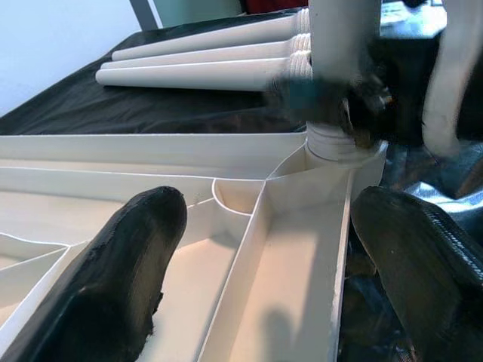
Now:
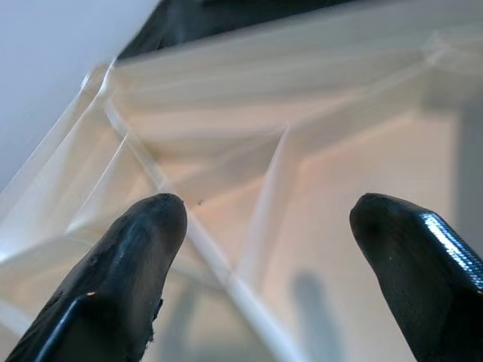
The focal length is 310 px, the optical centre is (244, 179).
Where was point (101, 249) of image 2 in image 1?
on the gripper
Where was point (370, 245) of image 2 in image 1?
on the gripper
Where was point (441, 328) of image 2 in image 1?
on the gripper
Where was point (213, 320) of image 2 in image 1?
out of view
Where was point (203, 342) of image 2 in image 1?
out of view
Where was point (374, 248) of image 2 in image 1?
on the gripper
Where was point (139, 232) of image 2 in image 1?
on the gripper
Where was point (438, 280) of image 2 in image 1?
on the gripper
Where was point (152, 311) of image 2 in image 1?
on the gripper
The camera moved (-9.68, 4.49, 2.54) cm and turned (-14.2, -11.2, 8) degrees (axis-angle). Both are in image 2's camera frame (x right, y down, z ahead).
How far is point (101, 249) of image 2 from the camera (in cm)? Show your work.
Same point in image 1: it moves with the camera, so can't triangulate
Estimated depth ≈ 6.7 cm
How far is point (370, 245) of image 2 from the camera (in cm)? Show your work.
Same point in image 1: it moves with the camera, so can't triangulate
Estimated depth ≈ 9.1 cm
